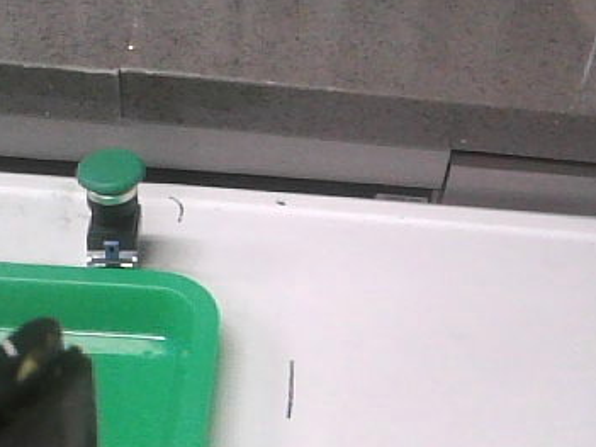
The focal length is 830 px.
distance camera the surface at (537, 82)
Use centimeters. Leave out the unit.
56.7
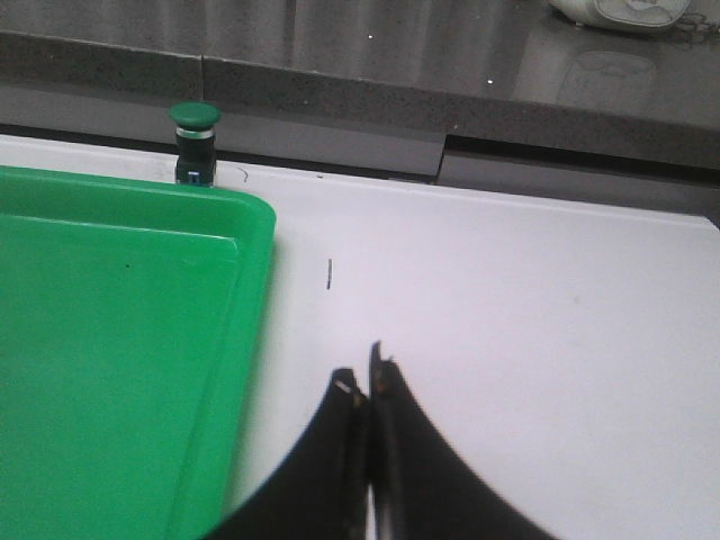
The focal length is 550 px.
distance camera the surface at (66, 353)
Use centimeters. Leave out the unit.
30.1
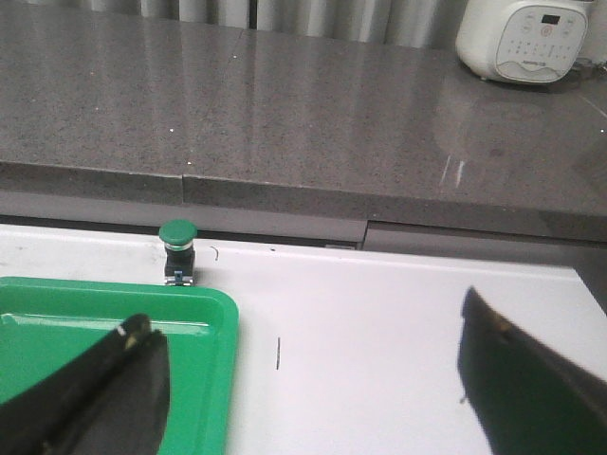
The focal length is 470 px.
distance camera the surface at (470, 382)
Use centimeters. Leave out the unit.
11.0
